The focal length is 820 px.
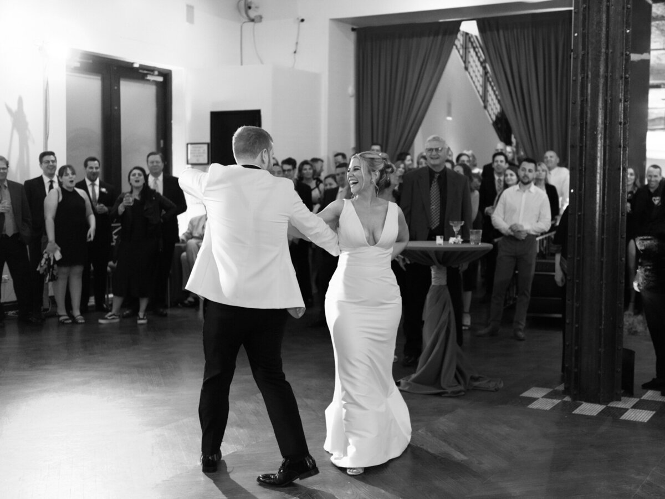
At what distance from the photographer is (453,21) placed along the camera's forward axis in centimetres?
1158

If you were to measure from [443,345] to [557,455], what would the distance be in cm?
138

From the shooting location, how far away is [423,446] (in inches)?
164

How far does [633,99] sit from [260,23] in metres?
5.31

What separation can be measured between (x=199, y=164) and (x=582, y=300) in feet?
23.1

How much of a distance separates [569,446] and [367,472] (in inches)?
44.9

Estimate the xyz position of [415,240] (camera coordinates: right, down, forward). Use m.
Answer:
(0.64, -0.07, 6.22)

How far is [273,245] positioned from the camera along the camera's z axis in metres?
3.52

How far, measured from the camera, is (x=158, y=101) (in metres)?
11.0

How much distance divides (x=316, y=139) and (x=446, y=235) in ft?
18.6

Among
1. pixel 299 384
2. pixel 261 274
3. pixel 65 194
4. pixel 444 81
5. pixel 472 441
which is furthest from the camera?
pixel 444 81

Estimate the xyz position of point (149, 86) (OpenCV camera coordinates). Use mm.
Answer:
(-2417, -2153, 10805)

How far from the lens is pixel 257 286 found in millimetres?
3475

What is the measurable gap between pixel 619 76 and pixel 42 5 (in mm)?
6433

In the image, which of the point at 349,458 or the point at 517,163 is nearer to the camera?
the point at 349,458

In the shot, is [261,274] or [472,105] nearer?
[261,274]

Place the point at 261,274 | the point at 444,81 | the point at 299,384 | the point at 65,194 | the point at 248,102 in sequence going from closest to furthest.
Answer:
1. the point at 261,274
2. the point at 299,384
3. the point at 65,194
4. the point at 248,102
5. the point at 444,81

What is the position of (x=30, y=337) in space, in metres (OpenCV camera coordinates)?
(-2.67, 0.78, 7.21)

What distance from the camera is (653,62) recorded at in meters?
10.9

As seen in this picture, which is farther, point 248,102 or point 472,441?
point 248,102

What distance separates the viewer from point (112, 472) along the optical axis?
3750 millimetres

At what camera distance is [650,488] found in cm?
362

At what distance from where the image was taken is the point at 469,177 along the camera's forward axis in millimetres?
9172
